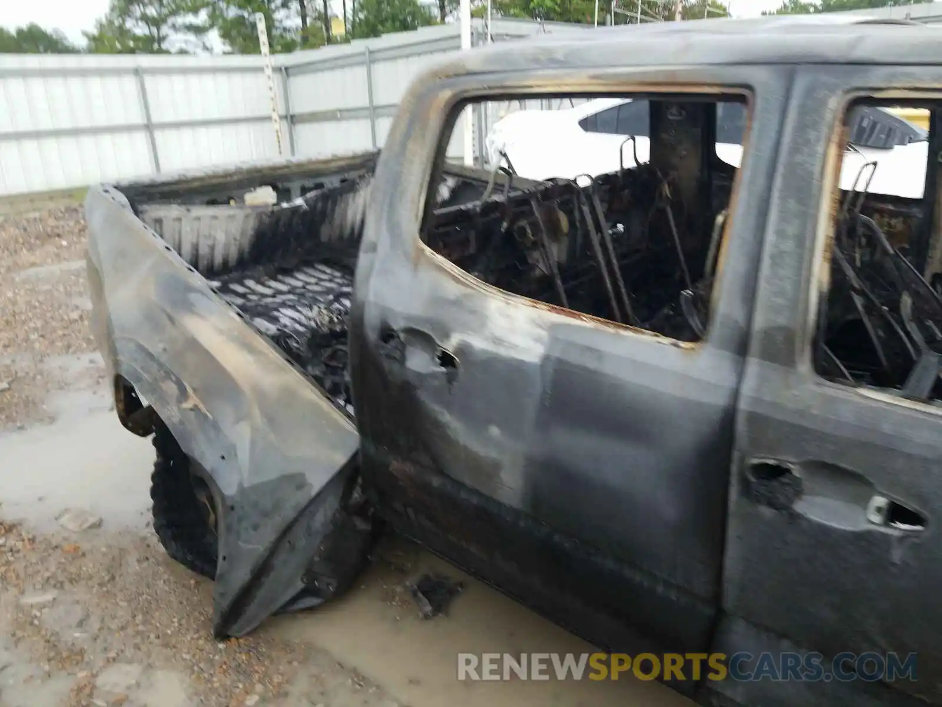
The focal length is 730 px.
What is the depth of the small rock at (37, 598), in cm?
262.7
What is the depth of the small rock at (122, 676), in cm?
229.3
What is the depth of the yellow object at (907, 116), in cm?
481.6
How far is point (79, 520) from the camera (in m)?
3.061
